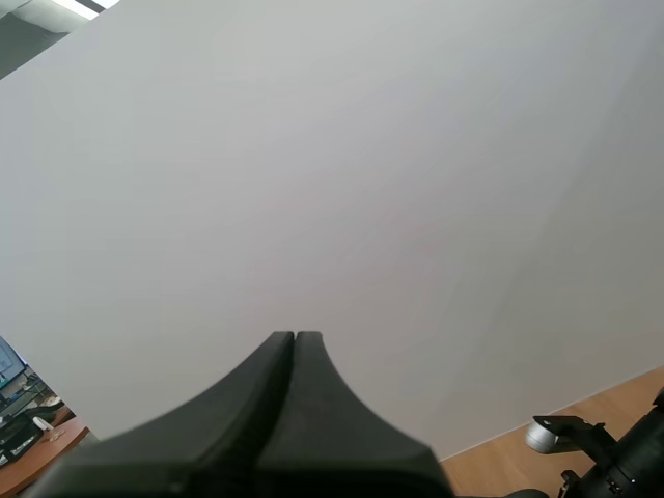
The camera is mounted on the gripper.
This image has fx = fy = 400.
Work out how far the point at (73, 427) is from the camera's viewpoint.
Approx. 179.8 centimetres

The point at (632, 300) is how far from the camera?
Approx. 56.9 centimetres

which one is more distant the point at (383, 300) or the point at (494, 47)
The point at (383, 300)

Give me the depth of the point at (229, 138).
Approx. 50.0 centimetres

Using depth, how far is the point at (229, 138) from the point at (410, 199)?
Approx. 24.0 centimetres

